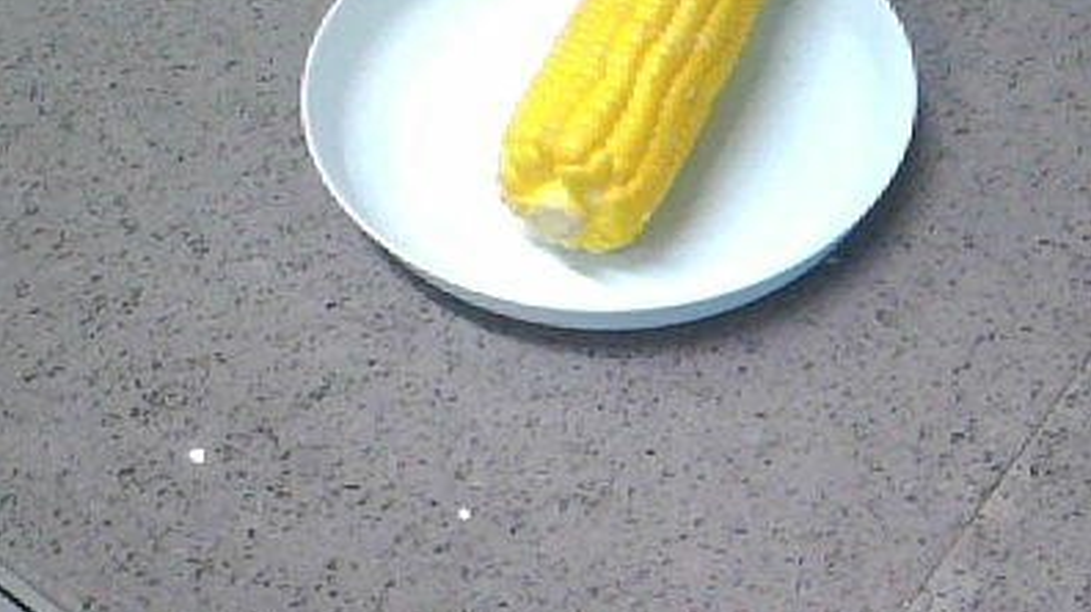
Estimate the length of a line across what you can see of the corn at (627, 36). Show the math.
Actual size ≈ 4.6 cm
Edge pixels: (577, 8), (721, 90)
Apparent size = √((721 - 577)² + (90 - 8)²) = 166 px
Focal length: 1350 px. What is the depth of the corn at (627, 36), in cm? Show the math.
Depth = focal length × actual size / apparent size = 1350 × 4.6 / 166 = 37.4 cm
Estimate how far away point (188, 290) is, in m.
0.389
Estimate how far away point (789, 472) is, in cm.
36.2
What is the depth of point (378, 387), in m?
0.374
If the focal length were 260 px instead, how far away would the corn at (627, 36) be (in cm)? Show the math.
Depth = focal length × actual size / apparent size = 260 × 4.6 / 166 = 7.2 cm
